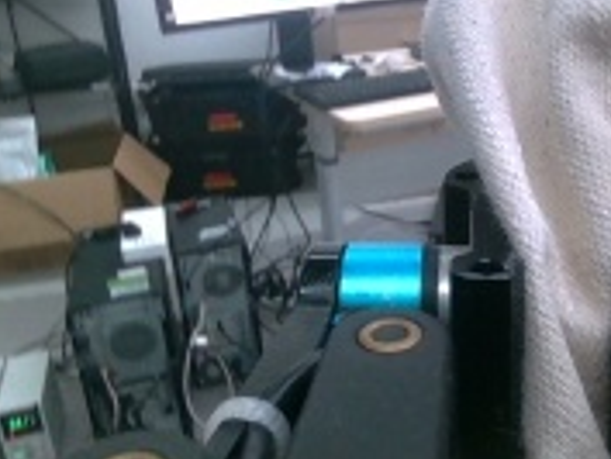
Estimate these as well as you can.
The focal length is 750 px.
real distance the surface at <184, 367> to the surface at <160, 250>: 0.24 m
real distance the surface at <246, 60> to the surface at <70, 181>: 0.84 m
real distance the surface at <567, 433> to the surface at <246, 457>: 0.04 m
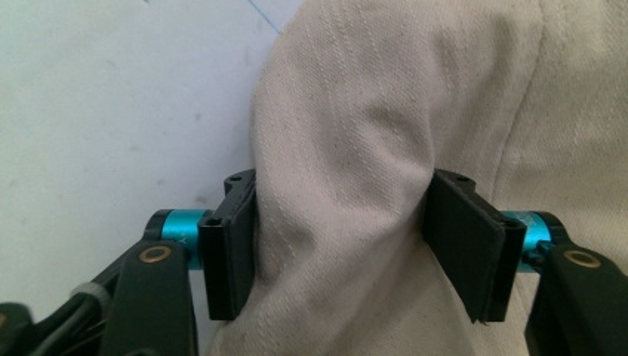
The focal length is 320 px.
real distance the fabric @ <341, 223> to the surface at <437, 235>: 0.03 m
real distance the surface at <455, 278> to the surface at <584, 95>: 0.07 m
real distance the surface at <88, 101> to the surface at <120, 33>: 0.03 m
